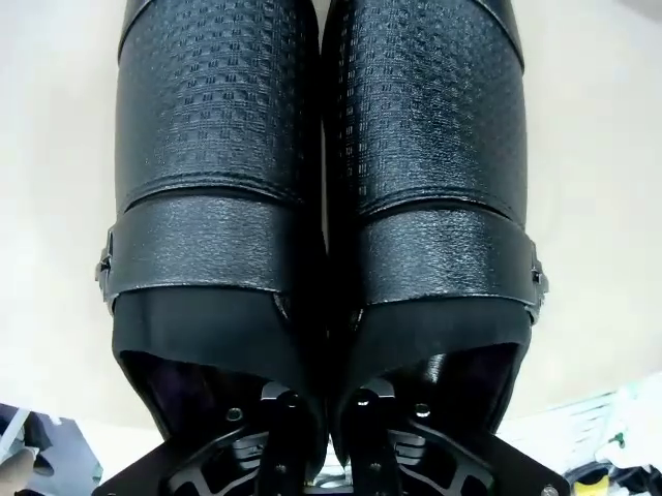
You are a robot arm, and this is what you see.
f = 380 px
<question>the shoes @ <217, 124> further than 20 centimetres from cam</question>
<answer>No.</answer>
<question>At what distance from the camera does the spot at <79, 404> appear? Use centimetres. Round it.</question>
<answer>22 centimetres.</answer>
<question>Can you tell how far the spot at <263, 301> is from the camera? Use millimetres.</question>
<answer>90 millimetres.</answer>
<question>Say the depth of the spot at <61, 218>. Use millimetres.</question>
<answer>168 millimetres.</answer>
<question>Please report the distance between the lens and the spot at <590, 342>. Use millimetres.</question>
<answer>235 millimetres.</answer>
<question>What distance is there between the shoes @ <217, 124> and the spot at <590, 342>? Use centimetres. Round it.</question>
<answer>29 centimetres.</answer>
